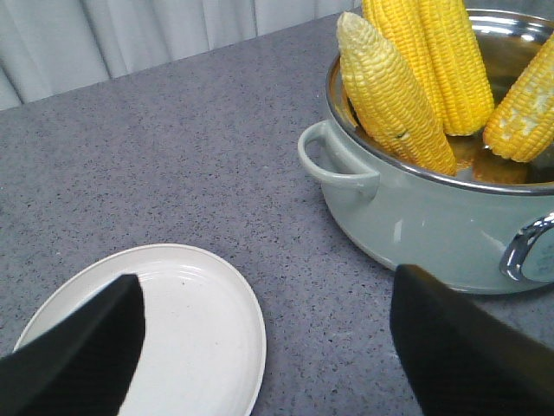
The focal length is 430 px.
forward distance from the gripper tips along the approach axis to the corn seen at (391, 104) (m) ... 0.185
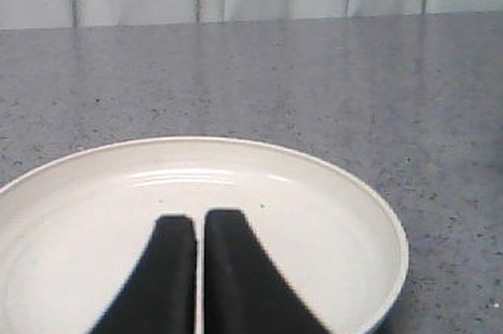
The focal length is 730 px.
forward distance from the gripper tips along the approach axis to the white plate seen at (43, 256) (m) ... 0.190
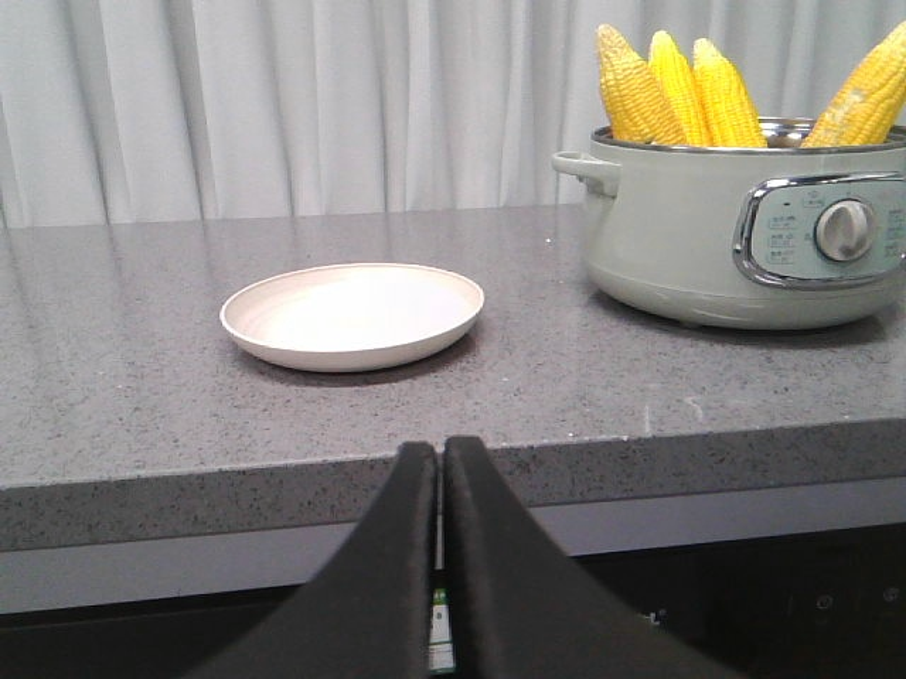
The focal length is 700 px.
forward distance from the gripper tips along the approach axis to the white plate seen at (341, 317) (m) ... 0.418
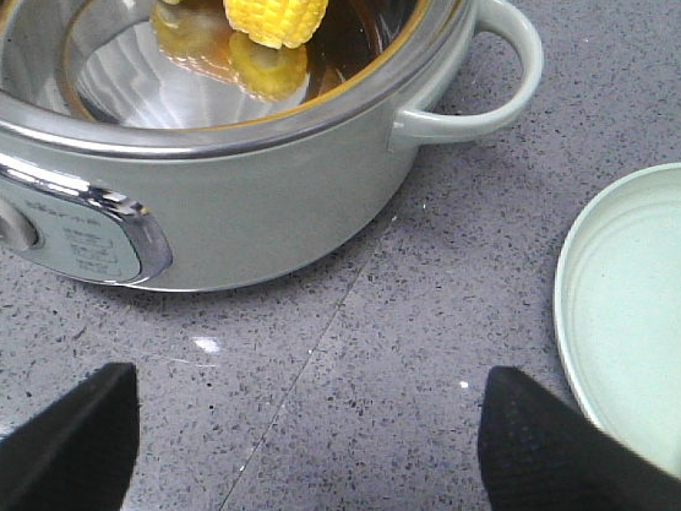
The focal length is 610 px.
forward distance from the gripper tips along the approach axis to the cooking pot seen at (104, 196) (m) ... 0.095
